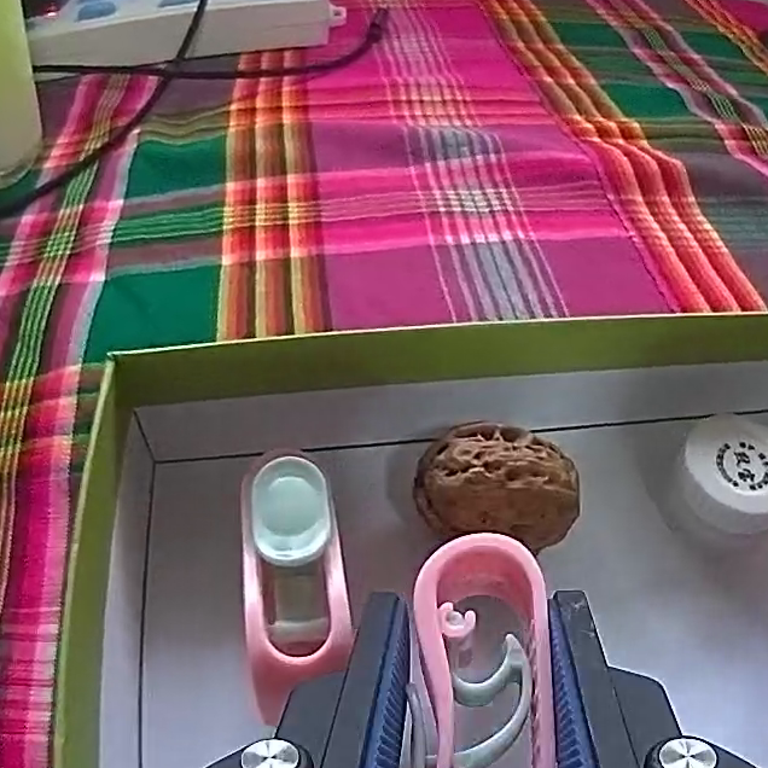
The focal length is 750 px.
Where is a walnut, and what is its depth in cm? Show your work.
Position in the image: (498, 482)
Opposite edges: (416, 472), (581, 500)
Span in the image = sqrt((581 - 416)**2 + (500 - 472)**2) = 167 px
Physical span ~ 3.2 cm
Distance from the camera = focal length * physical span / span in the image = 750 * 3.2 / 167 = 14.4 cm
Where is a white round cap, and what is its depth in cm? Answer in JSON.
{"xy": [733, 488], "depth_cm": 14.6}
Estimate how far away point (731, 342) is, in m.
0.16
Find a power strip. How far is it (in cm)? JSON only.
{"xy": [182, 11], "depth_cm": 27.7}
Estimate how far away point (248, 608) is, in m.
0.12
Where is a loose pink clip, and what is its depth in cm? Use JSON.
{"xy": [291, 572], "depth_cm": 12.4}
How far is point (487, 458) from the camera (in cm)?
13.7
